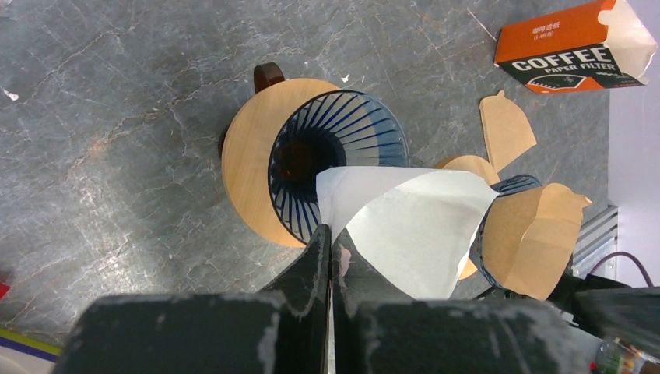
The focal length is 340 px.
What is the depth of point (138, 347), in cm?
3.0
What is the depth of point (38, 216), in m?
0.242
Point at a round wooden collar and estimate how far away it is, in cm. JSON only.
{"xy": [267, 111], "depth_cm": 22.2}
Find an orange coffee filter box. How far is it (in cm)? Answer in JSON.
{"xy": [583, 48], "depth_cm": 37.7}
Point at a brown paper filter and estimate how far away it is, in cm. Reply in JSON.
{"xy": [535, 217], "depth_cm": 22.6}
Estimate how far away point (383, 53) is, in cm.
37.2
